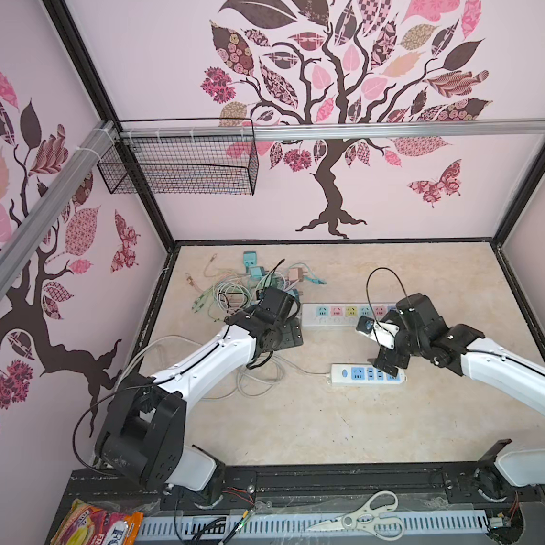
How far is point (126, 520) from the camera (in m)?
0.699
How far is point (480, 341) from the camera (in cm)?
59.0
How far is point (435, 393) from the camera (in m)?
0.892
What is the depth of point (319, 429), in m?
0.839
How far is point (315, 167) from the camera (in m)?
1.063
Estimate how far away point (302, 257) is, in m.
1.200
